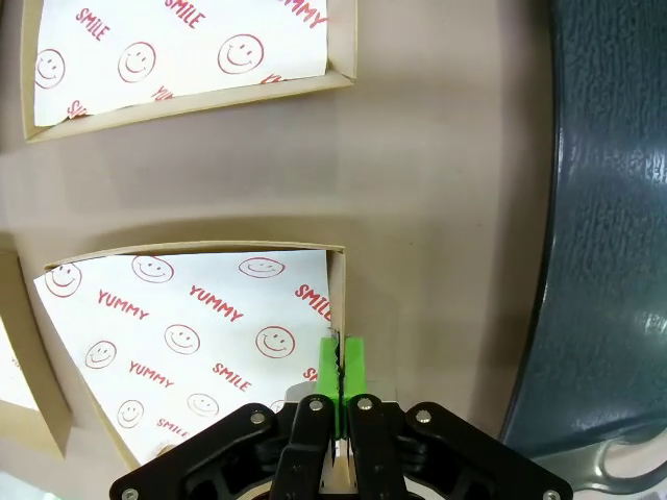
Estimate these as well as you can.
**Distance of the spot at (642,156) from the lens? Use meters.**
0.126 m.

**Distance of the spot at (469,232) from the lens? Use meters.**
0.150 m.

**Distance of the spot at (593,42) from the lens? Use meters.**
0.112 m.

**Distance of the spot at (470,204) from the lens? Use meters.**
0.146 m.

